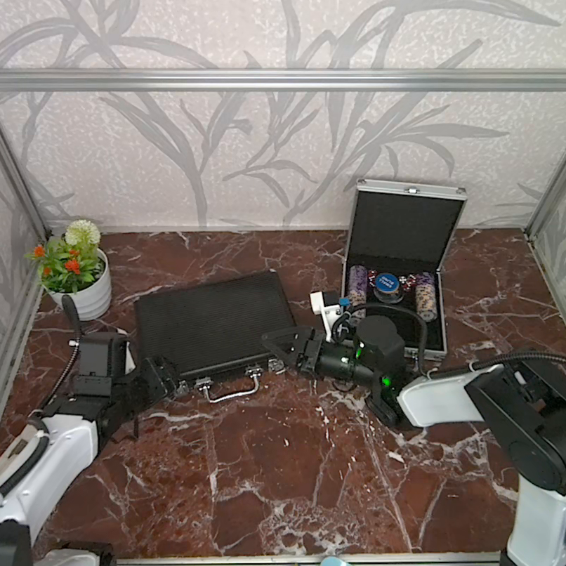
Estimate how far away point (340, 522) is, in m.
0.820
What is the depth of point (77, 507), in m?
0.846
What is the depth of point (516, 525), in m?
0.631
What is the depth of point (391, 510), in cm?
83.2
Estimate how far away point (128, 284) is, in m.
1.136
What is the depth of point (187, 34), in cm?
91.8
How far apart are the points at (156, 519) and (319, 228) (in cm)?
73.0
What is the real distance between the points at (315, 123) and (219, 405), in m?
0.592
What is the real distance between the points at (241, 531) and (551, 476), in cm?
49.0
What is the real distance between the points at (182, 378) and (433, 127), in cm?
71.1
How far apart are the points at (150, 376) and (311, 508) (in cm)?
33.6
